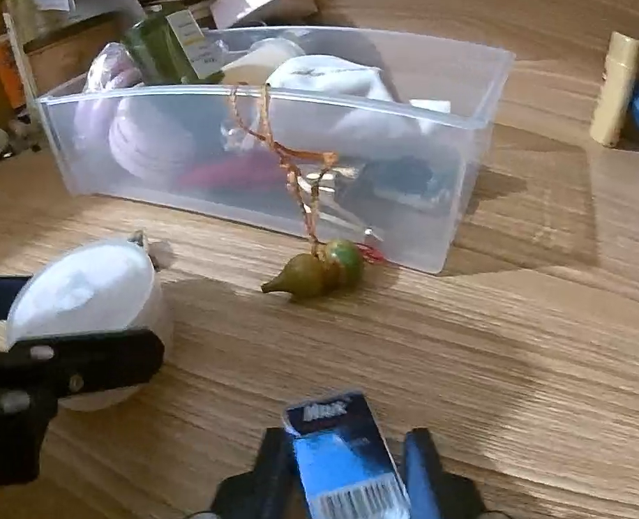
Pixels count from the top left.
<question>Say the depth of pixel (454, 320). (Unit: inches) Round it. Format: JSON</question>
<answer>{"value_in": 6}</answer>
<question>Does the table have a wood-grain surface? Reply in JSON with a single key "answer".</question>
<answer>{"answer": "yes"}</answer>
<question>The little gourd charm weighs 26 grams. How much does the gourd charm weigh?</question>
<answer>The gourd charm weighs 26 grams.</answer>
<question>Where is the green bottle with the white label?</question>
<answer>In the clear plastic bin</answer>
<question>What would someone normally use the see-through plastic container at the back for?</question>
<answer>It is normally used for storing and organising small household items.</answer>
